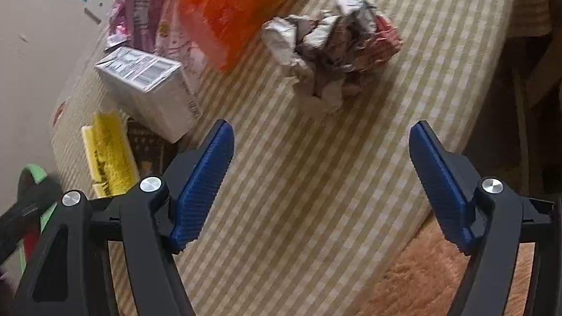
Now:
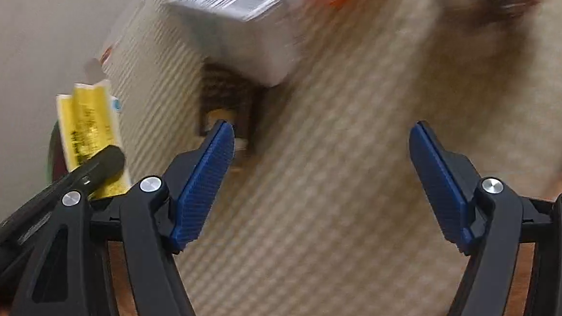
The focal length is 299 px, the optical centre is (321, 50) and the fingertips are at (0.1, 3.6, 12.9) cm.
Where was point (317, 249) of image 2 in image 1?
[224, 274]
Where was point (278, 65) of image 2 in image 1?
[176, 127]
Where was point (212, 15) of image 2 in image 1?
[125, 84]
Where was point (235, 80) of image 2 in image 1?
[153, 136]
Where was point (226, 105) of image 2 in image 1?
[150, 158]
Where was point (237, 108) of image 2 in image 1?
[158, 159]
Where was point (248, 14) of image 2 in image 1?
[147, 86]
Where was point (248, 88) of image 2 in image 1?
[163, 143]
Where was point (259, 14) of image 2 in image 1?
[154, 87]
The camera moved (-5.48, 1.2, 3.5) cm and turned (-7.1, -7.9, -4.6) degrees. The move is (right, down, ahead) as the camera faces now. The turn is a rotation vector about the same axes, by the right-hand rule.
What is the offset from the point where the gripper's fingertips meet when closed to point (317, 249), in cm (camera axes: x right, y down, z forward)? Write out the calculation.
Match in image 1: (224, 274)
Lens distortion: too large to triangulate
Depth ≈ 15.3 cm
Right of the camera ≈ -0.2 cm
Down from the camera ≈ 12.2 cm
From the fingertips = (right, down, depth) - fingertips = (-0.2, 12.2, 15.3) - (0.1, 3.6, 12.9) = (-0.3, 8.6, 2.4) cm
Between the fingers? no
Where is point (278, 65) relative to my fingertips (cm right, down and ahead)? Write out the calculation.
Match in image 1: (176, 127)
Lens distortion: too large to triangulate
Depth ≈ 17.7 cm
Right of the camera = (x - centre x) * depth / focal length = (278 - 321) * 17.7 / 299 = -2.5 cm
Down from the camera = (y - centre y) * depth / focal length = (65 - 50) * 17.7 / 299 = 0.9 cm
From the fingertips = (right, down, depth) - fingertips = (-2.5, 0.9, 17.7) - (0.1, 3.6, 12.9) = (-2.6, -2.7, 4.8) cm
Between the fingers? no
